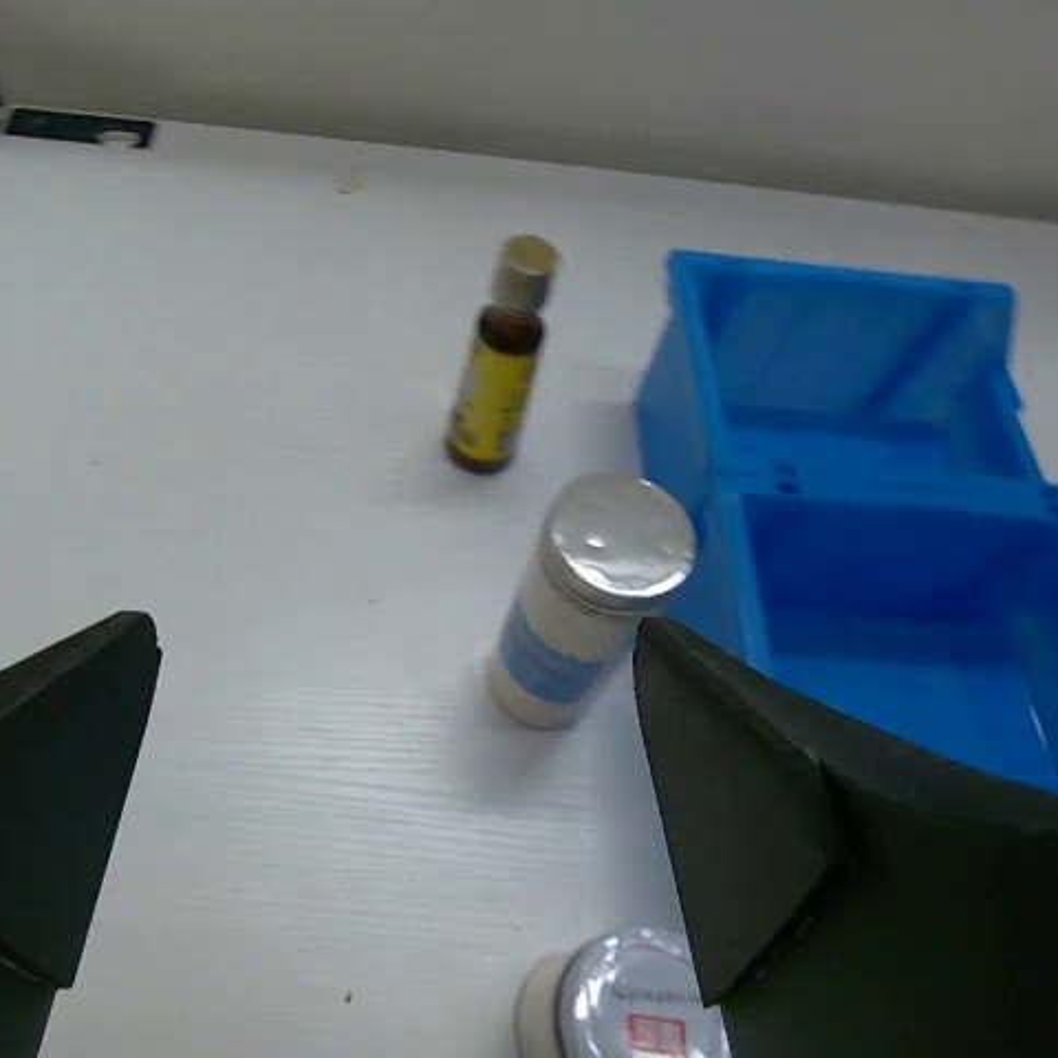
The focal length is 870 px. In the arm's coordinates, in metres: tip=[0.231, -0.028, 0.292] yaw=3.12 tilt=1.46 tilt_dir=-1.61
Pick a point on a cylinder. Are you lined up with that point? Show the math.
Cylinder: pixel (583, 607)
Spot straight below the gripper: (328, 915)
Error right in the image ≈ 0.086 m
Error up in the image ≈ 0.091 m
Image right, in the arm's axes = (cos(yaw), sin(yaw)) = (cos(3.12), sin(3.12)) = (-1.000, 0.022)
Image up, in the arm's axes = (-sin(yaw), cos(yaw)) = (-0.022, -1.000)
Move = error right × image right + error up × image up = 0.086 × (-1.000, 0.022) + 0.091 × (-0.022, -1.000) = (-0.088, -0.089) m
Target = tip + move = (0.231, -0.028) + (-0.088, -0.089) = (0.143, -0.117) m
Distance to move = √((-0.088)² + (-0.089)²) = 0.125 m
Lined up (within 0.02 m)? 0.125 ≥ 0.02, so no
